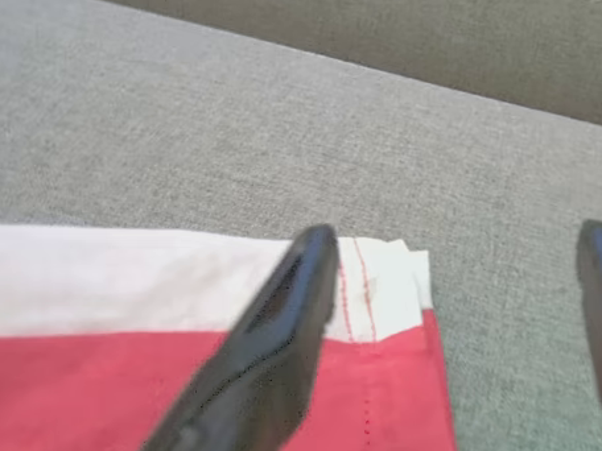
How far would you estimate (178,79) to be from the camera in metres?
0.219

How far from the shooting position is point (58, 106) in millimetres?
218

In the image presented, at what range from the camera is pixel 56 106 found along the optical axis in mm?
218

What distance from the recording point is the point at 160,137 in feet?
0.663

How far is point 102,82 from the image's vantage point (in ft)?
0.731

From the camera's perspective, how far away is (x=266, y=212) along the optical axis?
0.584 feet

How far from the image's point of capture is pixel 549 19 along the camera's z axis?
0.280 meters
